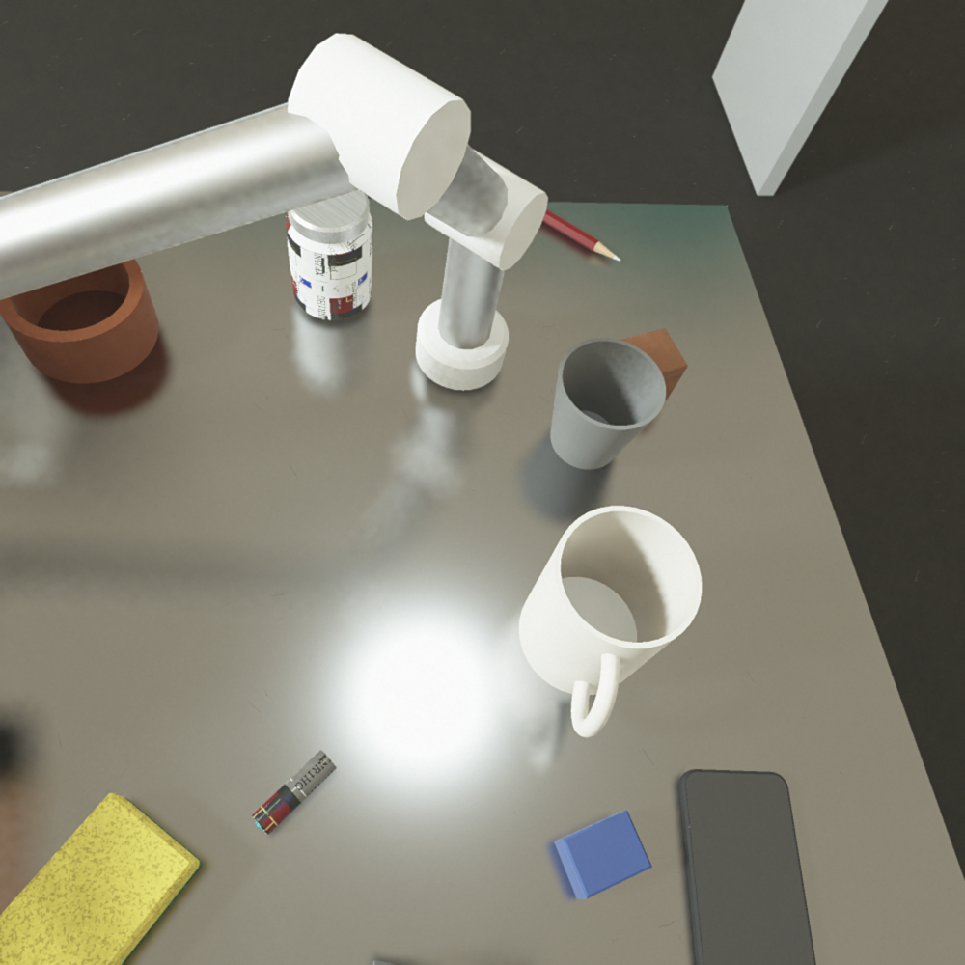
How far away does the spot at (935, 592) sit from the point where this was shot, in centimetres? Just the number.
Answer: 131.7
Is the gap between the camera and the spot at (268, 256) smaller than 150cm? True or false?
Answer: true
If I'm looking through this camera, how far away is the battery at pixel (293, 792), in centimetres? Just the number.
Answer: 44.2
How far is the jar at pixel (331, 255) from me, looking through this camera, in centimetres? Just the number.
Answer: 54.5
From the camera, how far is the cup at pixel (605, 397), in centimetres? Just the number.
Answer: 58.6
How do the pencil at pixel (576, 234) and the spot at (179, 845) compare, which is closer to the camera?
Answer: spot at (179, 845)
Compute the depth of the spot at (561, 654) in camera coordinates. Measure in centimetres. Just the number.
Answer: 45.6
